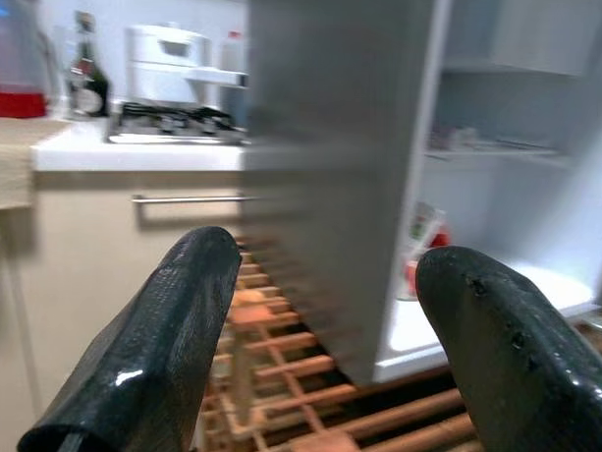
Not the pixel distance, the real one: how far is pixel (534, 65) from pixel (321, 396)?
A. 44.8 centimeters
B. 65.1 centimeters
A
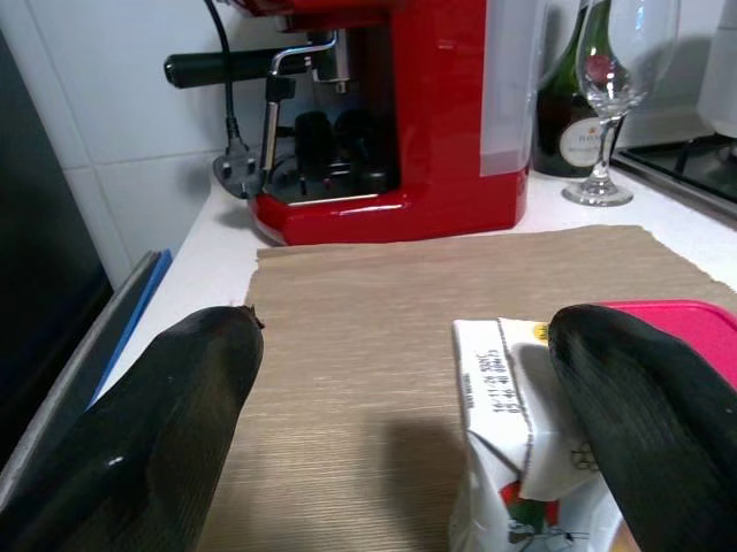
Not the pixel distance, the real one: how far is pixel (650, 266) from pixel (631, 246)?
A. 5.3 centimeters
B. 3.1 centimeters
B
